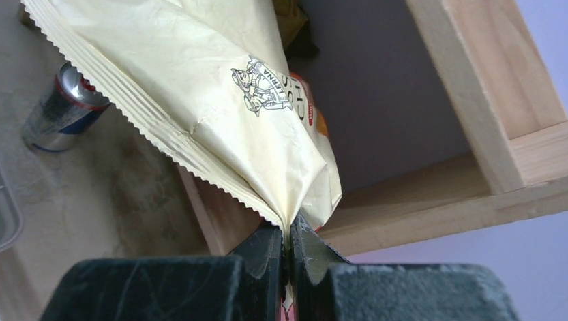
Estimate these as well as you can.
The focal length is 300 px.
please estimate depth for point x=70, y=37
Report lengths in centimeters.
11.8
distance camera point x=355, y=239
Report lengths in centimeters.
18.0
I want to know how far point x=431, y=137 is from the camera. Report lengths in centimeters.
33.6
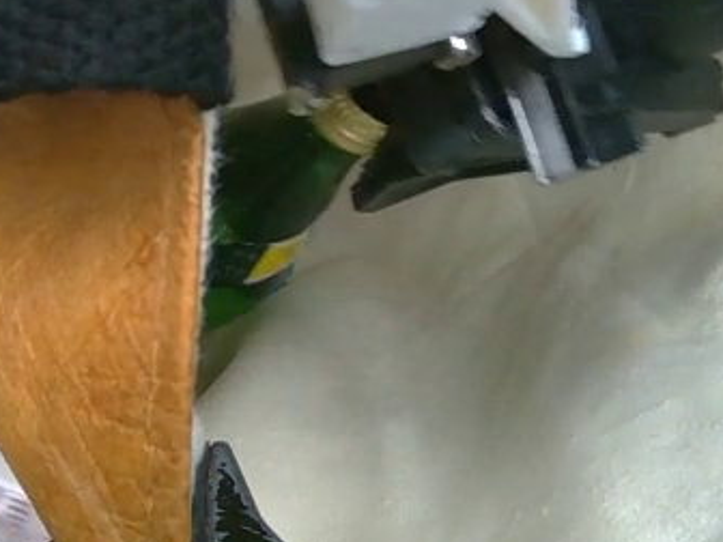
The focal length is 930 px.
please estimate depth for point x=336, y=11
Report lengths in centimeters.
10.6
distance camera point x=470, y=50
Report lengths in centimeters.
15.1
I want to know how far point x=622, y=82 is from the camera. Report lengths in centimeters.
16.0
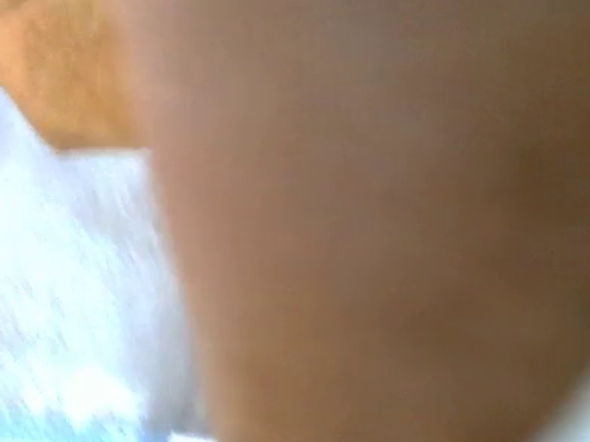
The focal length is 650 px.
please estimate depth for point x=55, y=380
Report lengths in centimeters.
33.3
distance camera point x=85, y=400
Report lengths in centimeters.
33.2
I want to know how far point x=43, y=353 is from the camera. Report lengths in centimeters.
33.6
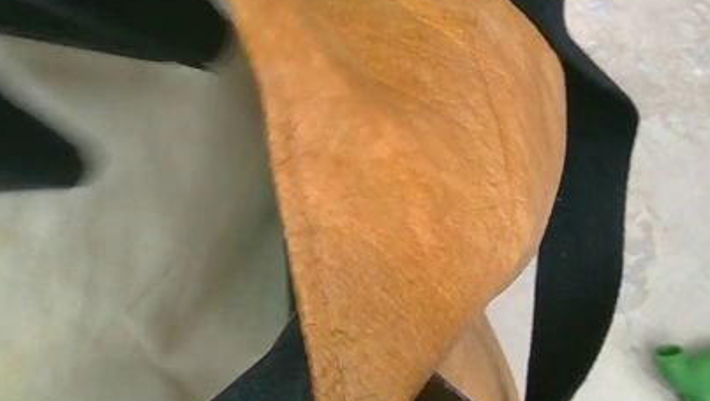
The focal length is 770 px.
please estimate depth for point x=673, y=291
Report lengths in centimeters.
50.2
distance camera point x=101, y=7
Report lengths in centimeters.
14.7
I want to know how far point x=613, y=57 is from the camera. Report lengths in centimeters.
48.0
